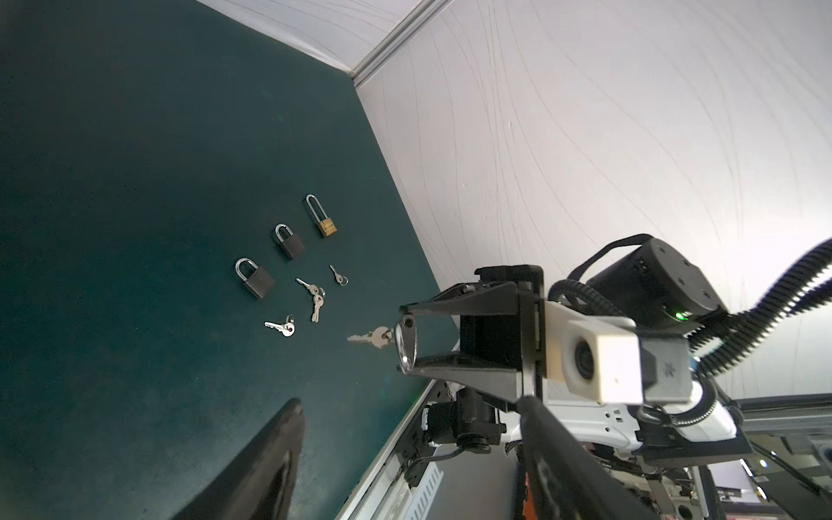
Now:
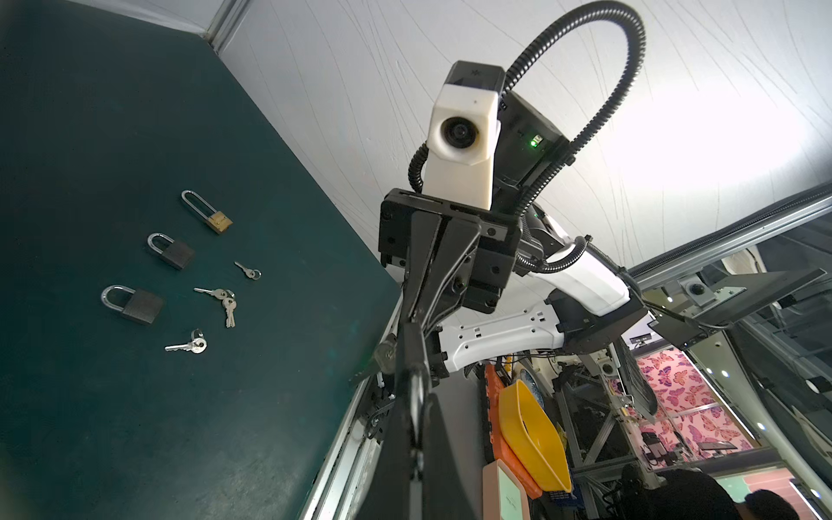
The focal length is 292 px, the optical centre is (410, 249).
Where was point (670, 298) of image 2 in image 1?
[792, 455]
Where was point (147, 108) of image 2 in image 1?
[299, 124]
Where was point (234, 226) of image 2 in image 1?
[337, 234]
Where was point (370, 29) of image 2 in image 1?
[491, 91]
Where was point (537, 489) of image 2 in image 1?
out of view
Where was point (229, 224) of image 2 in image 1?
[334, 231]
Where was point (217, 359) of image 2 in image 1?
[298, 346]
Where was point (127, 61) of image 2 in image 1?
[295, 86]
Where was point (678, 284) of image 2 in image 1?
[808, 441]
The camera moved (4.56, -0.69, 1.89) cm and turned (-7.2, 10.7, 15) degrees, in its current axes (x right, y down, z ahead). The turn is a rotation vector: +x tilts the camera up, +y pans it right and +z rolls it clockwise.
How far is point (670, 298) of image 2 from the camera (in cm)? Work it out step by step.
In image 1: (792, 455)
Lens distortion: small, but non-square pixels can throw off triangulation
Depth by eye ~ 67.7 cm
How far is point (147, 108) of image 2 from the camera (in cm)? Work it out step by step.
In image 1: (299, 124)
Lens distortion: small, but non-square pixels can throw off triangulation
Depth by eye ~ 45.3 cm
